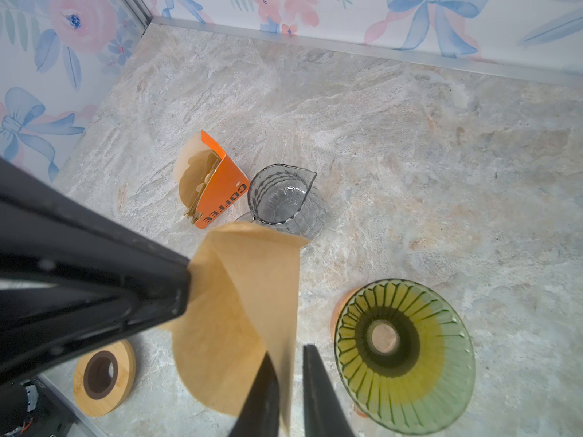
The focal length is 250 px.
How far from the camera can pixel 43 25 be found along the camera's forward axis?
50.9 centimetres

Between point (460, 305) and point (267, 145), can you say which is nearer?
point (460, 305)

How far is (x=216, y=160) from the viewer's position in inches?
13.56

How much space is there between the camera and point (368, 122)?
0.412 meters

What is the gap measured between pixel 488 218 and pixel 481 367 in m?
0.177

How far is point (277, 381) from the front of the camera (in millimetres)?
73

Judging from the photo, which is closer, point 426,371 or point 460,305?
point 426,371

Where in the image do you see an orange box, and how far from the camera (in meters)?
(221, 193), 0.365 meters

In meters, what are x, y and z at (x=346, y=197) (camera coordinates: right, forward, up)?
(0.086, 0.385, 0.030)

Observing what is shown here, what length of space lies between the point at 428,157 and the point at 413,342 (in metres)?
0.261

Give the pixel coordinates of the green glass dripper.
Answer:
(429,363)

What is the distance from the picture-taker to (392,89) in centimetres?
41.9

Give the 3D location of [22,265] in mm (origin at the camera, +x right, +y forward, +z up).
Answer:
(-56, 51, -9)

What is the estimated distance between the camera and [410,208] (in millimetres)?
359

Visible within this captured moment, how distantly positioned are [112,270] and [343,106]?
442 mm

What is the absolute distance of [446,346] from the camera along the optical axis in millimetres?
191

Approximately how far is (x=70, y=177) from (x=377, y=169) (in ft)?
2.075

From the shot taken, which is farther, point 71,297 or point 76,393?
point 76,393

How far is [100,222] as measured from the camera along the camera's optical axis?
64mm
